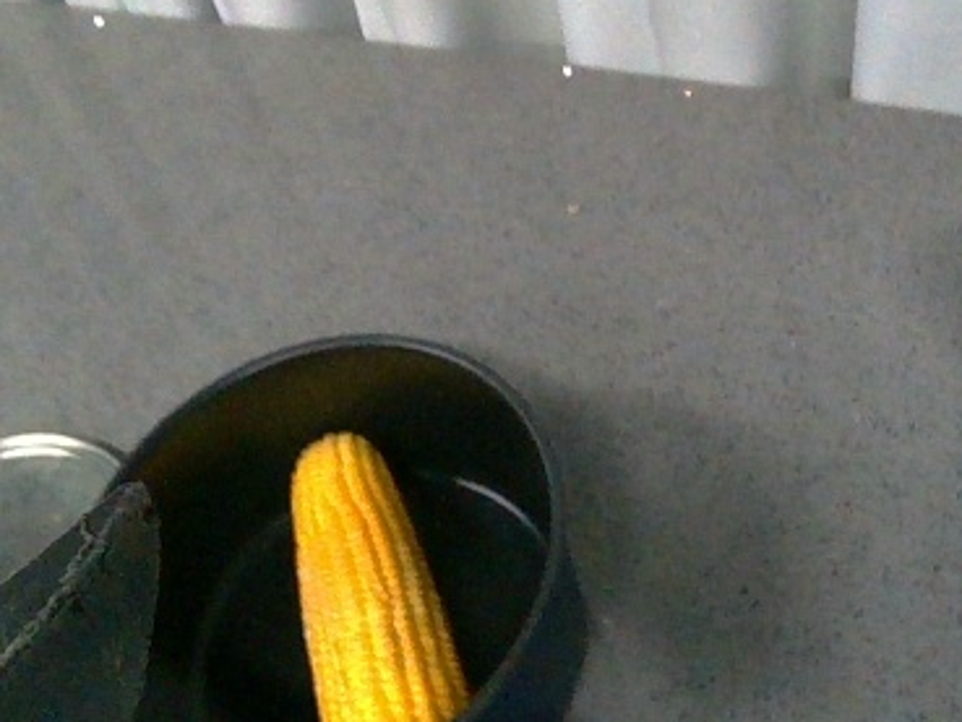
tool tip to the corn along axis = 5.4 inches
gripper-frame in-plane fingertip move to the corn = 1.7 inches to the left, 7.9 inches down
